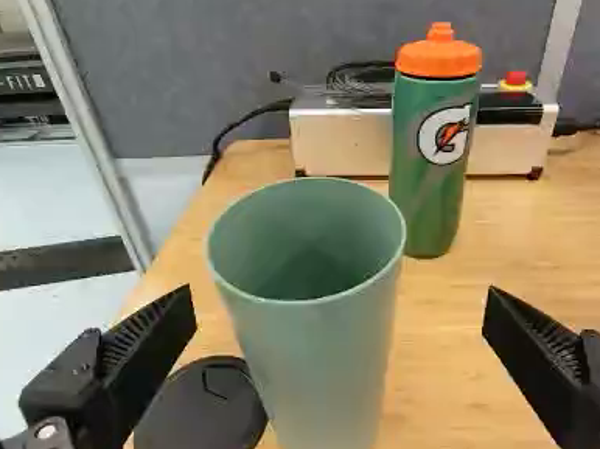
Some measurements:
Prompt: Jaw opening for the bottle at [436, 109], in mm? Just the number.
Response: 66

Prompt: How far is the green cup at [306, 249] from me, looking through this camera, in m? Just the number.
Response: 0.216

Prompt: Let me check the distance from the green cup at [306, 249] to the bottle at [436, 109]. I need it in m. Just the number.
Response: 0.164

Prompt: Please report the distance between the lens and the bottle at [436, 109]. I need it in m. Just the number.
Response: 0.298

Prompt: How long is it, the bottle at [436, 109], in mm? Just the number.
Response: 216

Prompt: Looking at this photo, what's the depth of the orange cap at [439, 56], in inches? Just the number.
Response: 11.2

